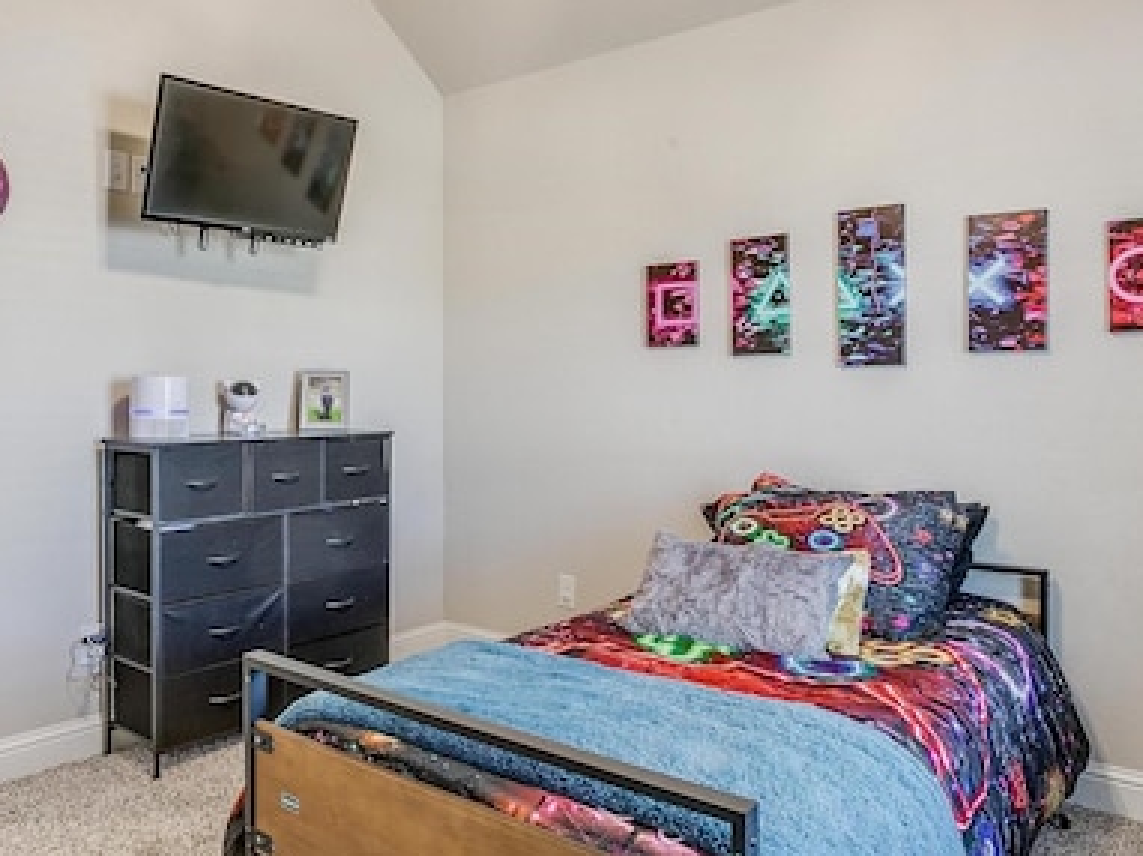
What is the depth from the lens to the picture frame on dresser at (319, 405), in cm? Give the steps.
Opposite edges: (322, 370), (322, 431)
Real span across the view: about 24.3 cm
Span in the image = 431 - 370 = 61 px
Focal length: about 930 px
Depth = focal length * real span / span in the image = 930 * 24.3 / 61 = 370.5 cm
